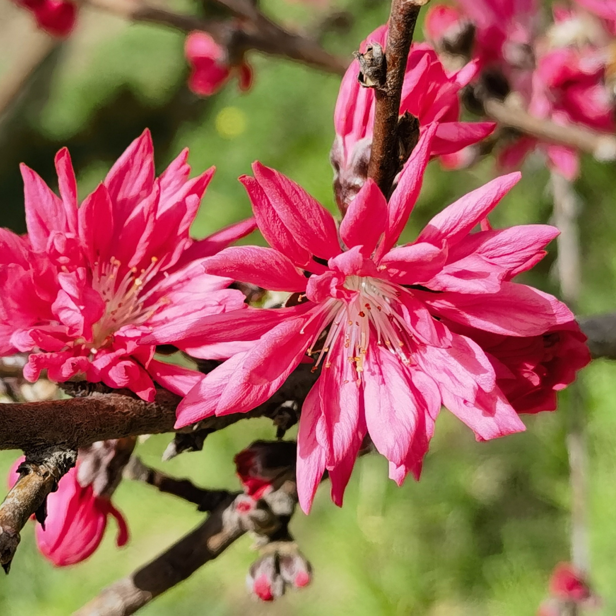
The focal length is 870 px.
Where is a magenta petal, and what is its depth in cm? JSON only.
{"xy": [468, 211], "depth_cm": 8.4}
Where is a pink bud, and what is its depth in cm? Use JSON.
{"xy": [74, 521], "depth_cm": 10.7}
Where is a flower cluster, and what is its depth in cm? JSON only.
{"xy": [97, 273], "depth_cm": 10.4}
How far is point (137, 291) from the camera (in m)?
0.106
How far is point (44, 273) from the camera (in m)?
0.095
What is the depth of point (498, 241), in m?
0.084
